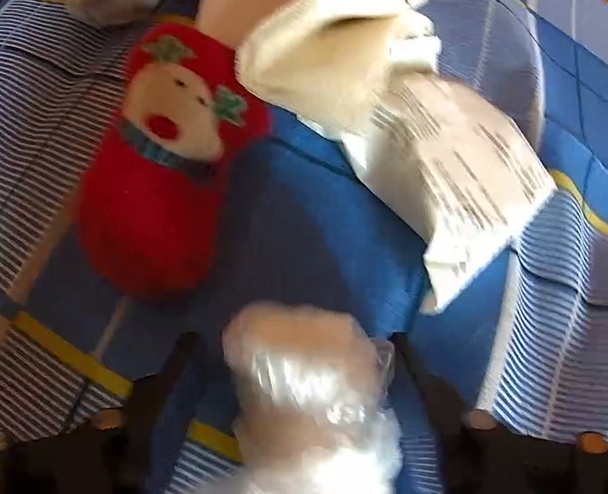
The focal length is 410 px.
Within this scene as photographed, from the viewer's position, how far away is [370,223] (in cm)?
15.1

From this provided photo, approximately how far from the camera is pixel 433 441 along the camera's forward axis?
74mm

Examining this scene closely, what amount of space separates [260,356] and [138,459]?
0.038 m

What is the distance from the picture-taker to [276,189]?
0.152 metres

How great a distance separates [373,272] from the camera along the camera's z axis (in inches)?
5.68

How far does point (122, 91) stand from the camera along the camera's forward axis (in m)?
0.161

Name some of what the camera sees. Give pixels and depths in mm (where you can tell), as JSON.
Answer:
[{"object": "cream cloth", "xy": [335, 55], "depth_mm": 123}, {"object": "printed paper", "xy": [467, 181], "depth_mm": 134}, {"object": "red reindeer sock", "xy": [164, 161], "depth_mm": 117}, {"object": "clear plastic bag", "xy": [303, 438]}]

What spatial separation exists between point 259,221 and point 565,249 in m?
0.134

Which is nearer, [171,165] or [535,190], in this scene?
[171,165]

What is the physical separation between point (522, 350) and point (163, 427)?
0.127 meters

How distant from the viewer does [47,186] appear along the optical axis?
142mm

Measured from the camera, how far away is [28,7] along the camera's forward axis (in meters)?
0.181

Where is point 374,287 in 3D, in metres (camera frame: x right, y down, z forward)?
(0.025, 0.015, 0.142)

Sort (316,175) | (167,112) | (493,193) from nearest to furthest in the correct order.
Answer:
(167,112), (493,193), (316,175)

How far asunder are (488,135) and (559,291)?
0.073 meters

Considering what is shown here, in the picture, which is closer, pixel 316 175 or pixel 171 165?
pixel 171 165

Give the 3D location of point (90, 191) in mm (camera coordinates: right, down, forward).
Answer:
(-68, -17, 117)

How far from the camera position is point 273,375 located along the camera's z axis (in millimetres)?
93
